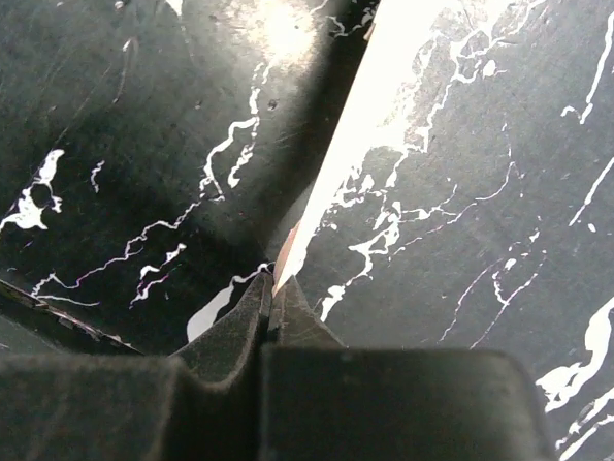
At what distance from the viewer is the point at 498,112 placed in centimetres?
15.1

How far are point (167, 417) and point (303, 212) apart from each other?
0.11 m

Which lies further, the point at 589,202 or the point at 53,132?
the point at 589,202

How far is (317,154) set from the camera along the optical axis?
0.463ft

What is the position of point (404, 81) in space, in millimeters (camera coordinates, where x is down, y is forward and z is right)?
(-46, 140, 30)

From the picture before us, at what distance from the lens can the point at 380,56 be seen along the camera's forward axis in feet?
0.44

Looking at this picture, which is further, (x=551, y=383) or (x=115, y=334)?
(x=551, y=383)

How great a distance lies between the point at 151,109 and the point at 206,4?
3.2 cm

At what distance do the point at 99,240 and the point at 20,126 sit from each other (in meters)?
0.04

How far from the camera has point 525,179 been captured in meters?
0.16

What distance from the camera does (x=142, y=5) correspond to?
4.59 inches

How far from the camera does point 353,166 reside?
0.477 ft

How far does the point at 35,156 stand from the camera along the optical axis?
0.12 m

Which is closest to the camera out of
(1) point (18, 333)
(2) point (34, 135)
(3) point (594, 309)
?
(2) point (34, 135)

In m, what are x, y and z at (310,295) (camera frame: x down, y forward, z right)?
(0.023, 0.158, 0.001)

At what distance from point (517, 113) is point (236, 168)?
9.6cm

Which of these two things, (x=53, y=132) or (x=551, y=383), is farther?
(x=551, y=383)

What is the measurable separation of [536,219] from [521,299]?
0.03m

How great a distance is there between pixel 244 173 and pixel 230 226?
0.059 feet

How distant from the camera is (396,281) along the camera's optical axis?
16.4cm

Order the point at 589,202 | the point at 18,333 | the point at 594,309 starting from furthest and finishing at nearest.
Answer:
1. the point at 594,309
2. the point at 589,202
3. the point at 18,333

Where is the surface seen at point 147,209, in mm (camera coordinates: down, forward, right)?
(-6, 135, -49)

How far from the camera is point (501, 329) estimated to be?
18.3 cm
